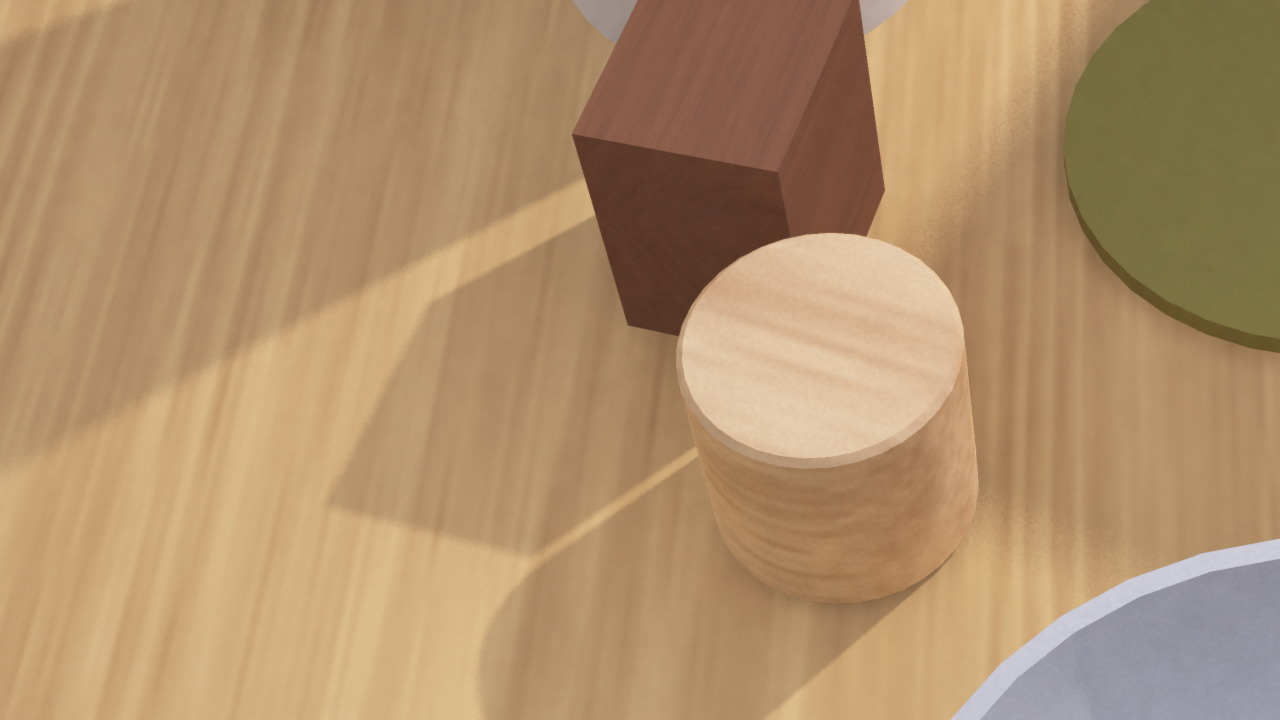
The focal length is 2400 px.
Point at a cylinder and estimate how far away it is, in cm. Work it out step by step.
Pixel: (832, 415)
Opposite edges: (797, 236), (869, 599)
Size in pixels = sqrt((869 - 797)^2 + (599 - 236)^2) = 370 px
Physical size: about 5.7 cm
Distance from the camera = focal length * physical size / size in pixels = 2400 * 5.7 / 370 = 37.0 cm
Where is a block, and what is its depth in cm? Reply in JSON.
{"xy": [726, 141], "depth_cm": 36.8}
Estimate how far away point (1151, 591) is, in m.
0.32
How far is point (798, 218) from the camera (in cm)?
37.7
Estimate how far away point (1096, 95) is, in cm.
42.1
